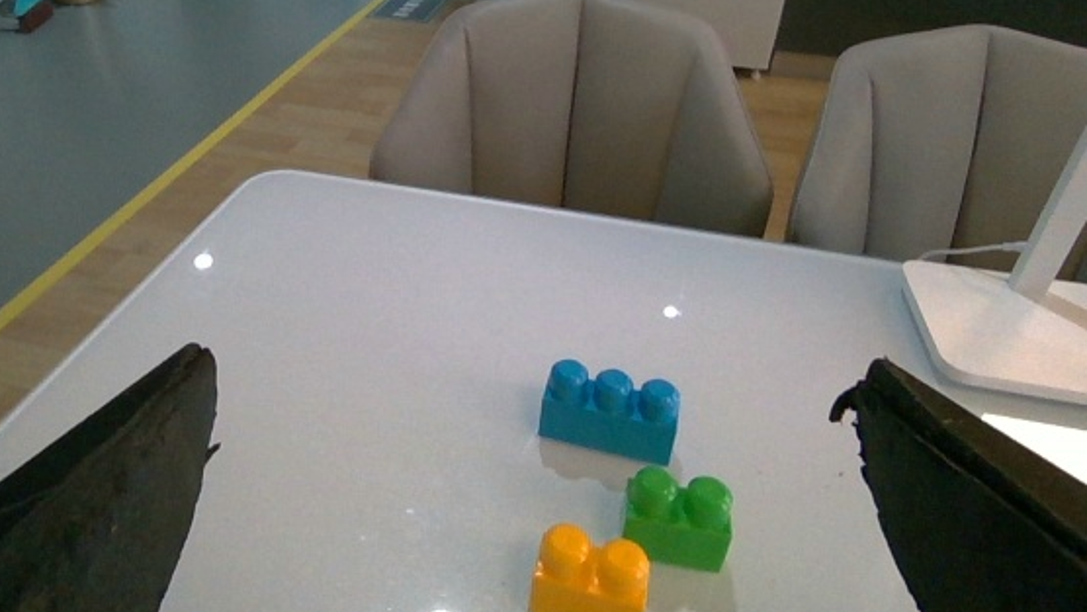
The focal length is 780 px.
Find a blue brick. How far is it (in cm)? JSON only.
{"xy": [610, 417], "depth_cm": 54.5}
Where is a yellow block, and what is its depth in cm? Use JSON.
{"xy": [589, 585], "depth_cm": 42.8}
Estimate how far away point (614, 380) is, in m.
0.548
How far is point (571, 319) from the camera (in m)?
0.711
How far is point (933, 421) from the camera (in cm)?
8.4
